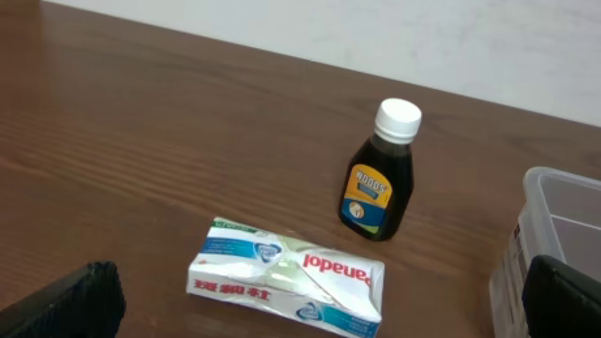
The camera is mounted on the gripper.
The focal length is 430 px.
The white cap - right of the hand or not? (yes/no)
Yes.
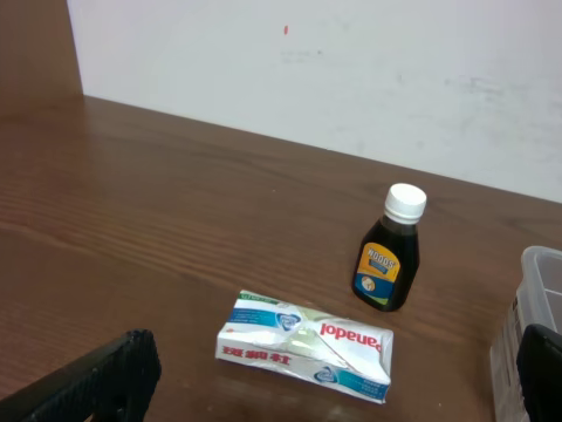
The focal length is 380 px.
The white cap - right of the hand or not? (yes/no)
Yes.
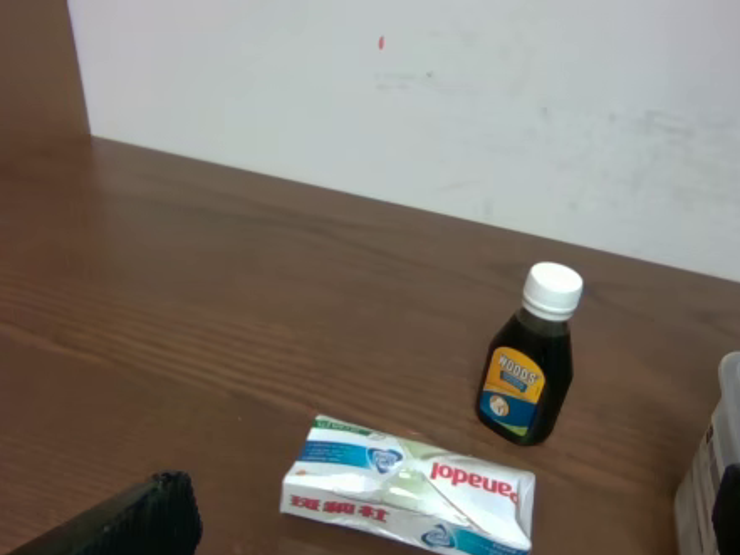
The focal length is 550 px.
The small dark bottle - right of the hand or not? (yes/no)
Yes.
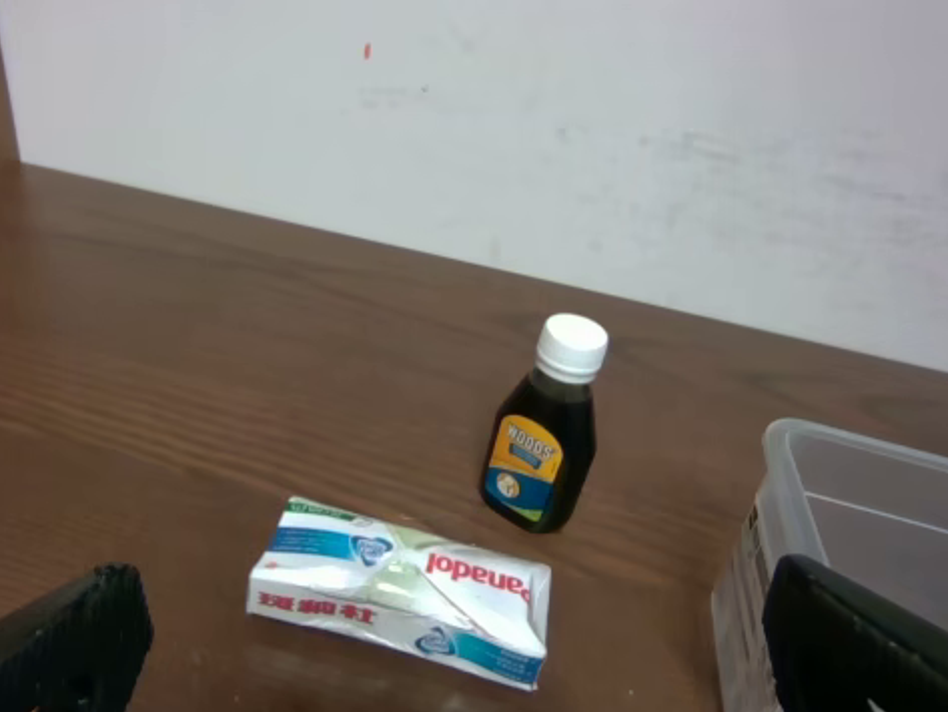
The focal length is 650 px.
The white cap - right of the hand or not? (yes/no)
Yes.
